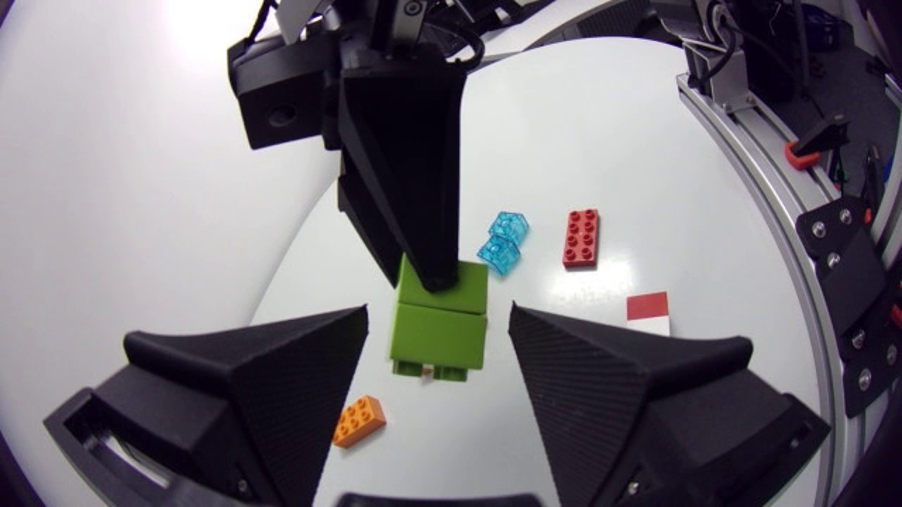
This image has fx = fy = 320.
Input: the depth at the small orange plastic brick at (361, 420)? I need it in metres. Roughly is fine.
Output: 0.27 metres
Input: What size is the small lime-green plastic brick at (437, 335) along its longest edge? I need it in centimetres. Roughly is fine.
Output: 3 centimetres
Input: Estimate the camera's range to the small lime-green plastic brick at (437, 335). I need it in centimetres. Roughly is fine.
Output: 10 centimetres
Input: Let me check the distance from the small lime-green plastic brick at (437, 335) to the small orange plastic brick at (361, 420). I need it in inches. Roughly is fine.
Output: 9 inches
